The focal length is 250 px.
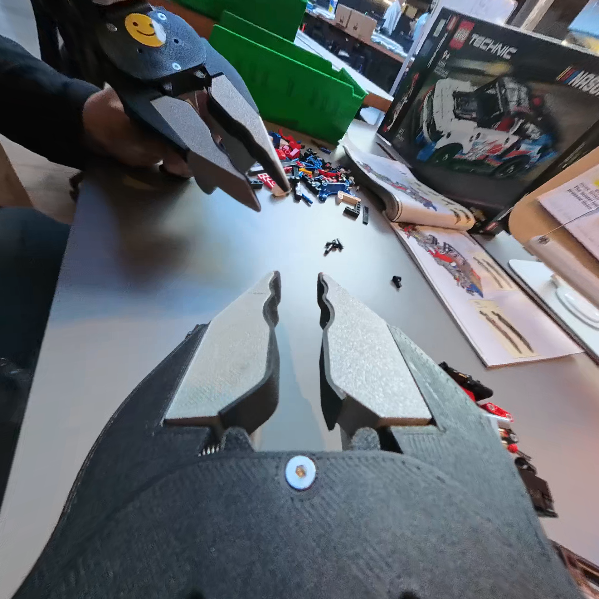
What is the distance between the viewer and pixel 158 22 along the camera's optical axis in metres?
0.188

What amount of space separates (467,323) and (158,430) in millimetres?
332

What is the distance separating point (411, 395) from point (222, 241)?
228mm

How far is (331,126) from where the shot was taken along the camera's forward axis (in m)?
0.514

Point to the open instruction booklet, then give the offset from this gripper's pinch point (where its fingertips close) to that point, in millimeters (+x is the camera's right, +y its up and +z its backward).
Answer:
(454, 275), offset (219, 20, -202)

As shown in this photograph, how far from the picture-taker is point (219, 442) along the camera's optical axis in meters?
0.064

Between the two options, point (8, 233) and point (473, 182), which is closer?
point (8, 233)

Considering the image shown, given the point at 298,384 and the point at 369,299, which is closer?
the point at 298,384

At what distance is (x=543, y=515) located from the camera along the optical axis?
13.9cm

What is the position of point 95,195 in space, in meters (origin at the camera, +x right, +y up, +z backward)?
(-0.190, 0.097, -0.234)

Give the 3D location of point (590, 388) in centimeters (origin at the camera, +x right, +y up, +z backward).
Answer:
(34.6, -10.7, -30.0)

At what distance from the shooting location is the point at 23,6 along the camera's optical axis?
81.89 inches

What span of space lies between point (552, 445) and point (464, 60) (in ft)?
2.329

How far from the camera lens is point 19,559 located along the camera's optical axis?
0.332ft

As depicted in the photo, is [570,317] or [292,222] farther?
[570,317]

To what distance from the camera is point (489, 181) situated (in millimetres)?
491

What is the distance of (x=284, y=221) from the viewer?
0.308m

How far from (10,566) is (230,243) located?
0.747 feet
